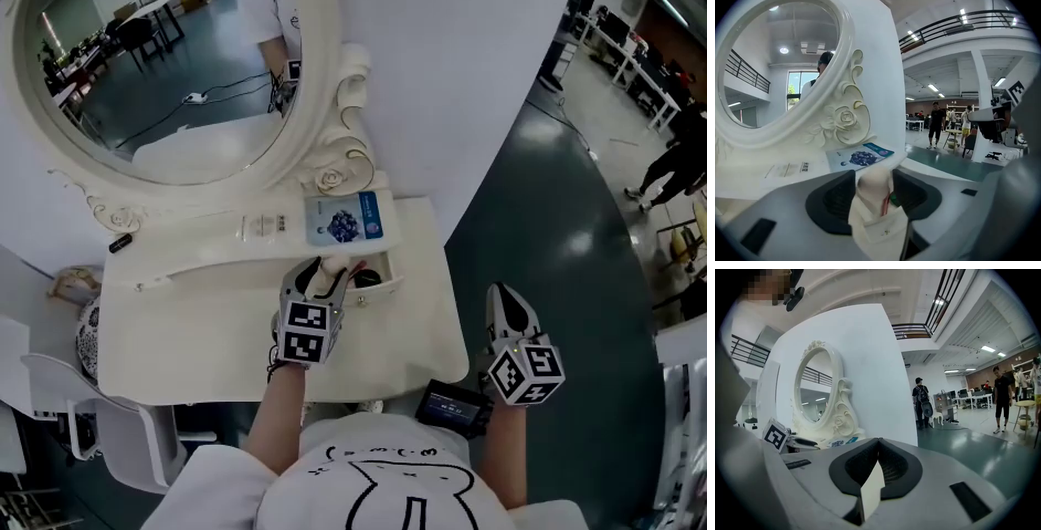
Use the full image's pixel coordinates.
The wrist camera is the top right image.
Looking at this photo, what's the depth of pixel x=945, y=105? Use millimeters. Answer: 4367 mm.
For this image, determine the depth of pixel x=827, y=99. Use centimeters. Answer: 17.9 cm.
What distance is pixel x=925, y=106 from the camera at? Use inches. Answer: 187.0 in.
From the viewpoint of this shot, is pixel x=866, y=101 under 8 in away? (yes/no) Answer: No.
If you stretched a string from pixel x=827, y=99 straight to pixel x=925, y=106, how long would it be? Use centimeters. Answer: 571.3 cm.
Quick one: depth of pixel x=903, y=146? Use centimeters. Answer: 53.1 cm.
